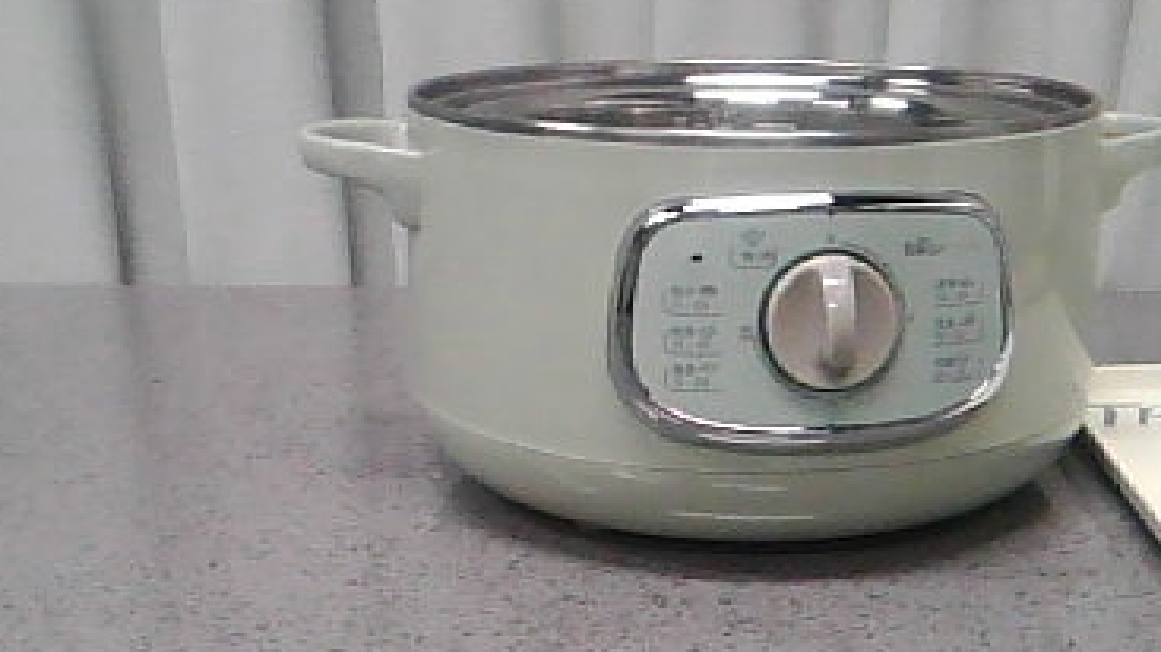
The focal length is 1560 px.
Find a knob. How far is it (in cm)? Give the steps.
Position in the image: (833, 308)
Edge pixels: (831, 251), (831, 390)
Size in pixels = 390 - 251 = 139 px
True size ≈ 3.9 cm
Depth = focal length · true size / size in pixels = 1560 · 3.9 / 139 = 43.8 cm
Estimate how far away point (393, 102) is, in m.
0.83
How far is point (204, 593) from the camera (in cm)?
47.9
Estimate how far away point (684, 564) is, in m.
0.50
